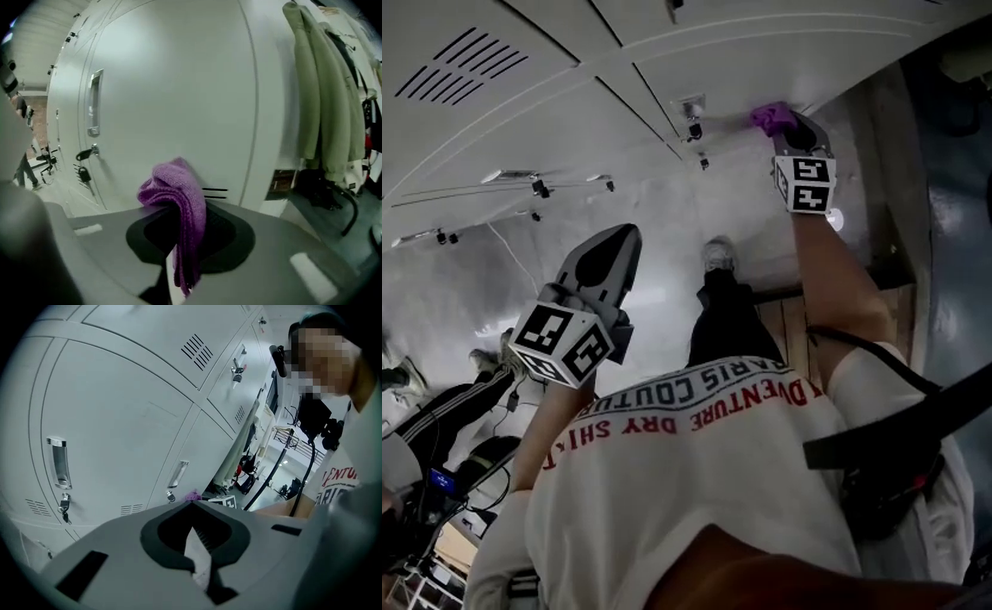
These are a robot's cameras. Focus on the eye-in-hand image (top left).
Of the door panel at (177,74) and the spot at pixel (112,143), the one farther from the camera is the spot at pixel (112,143).
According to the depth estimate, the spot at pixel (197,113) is 0.088 m from the camera.
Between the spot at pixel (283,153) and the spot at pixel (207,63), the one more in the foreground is the spot at pixel (207,63).
